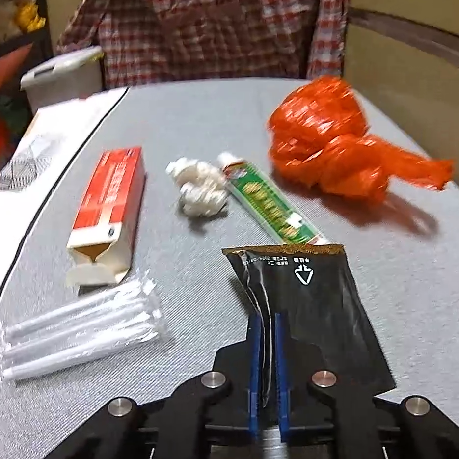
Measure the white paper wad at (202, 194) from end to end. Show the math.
Actual size: about 4.0 cm
Opposite edges: (189, 159), (211, 216)
Apparent size = sqrt((211 - 189)^2 + (216 - 159)^2) = 61 px
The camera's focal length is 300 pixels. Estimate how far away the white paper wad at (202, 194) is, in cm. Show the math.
Distance from the camera = focal length * actual size / apparent size = 300 * 4.0 / 61 = 19.7 cm
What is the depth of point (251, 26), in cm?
61.0
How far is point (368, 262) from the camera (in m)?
0.18
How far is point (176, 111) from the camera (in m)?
0.32
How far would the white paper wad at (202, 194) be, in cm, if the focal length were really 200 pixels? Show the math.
Distance from the camera = focal length * actual size / apparent size = 200 * 4.0 / 61 = 13.1 cm
